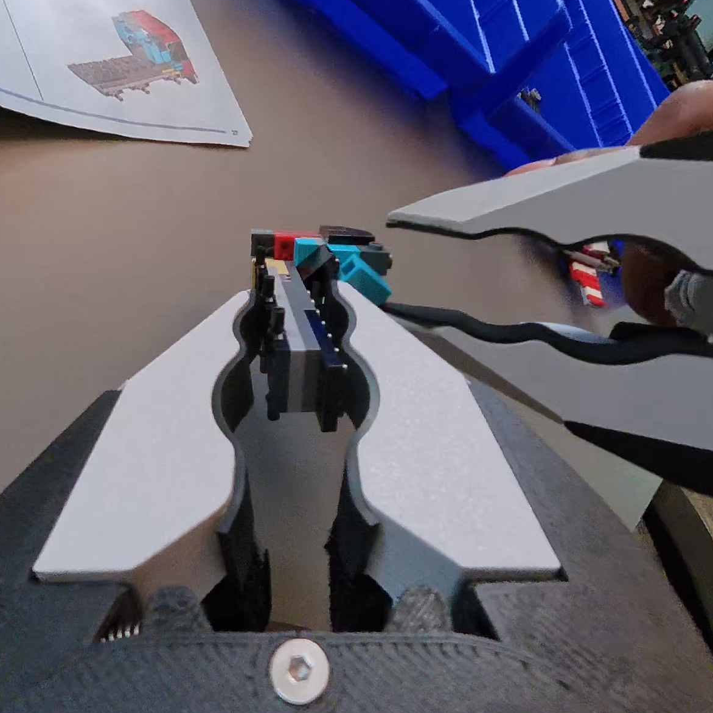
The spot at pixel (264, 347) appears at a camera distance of 12 cm.
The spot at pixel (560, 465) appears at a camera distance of 8 cm.
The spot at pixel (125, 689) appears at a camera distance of 5 cm.
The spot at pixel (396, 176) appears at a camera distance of 32 cm.
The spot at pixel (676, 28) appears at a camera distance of 335 cm.
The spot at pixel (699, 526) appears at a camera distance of 53 cm.
